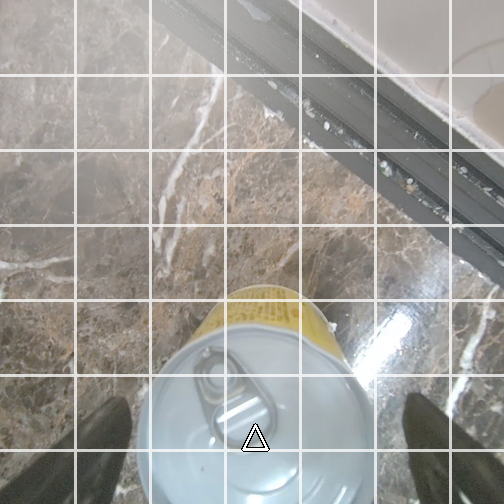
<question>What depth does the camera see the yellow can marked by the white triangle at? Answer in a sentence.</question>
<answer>It's about 0.090 m away.</answer>
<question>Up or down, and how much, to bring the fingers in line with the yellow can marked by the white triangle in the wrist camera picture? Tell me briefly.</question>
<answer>Approximately 0.003 m down.</answer>
